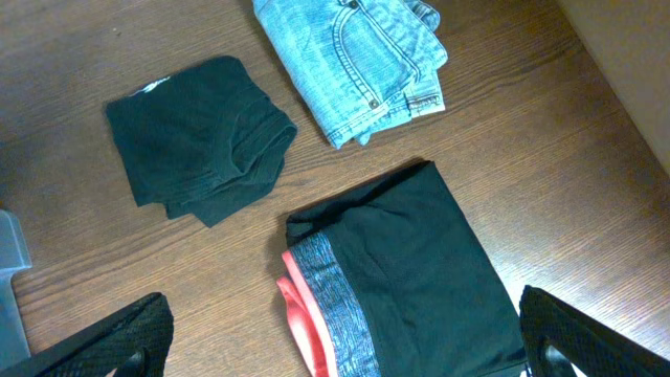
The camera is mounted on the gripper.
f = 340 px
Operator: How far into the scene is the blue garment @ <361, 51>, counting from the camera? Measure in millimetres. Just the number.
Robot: 350
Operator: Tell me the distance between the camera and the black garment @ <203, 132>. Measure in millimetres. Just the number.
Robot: 336
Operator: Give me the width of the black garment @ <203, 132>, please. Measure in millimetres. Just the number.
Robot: 166
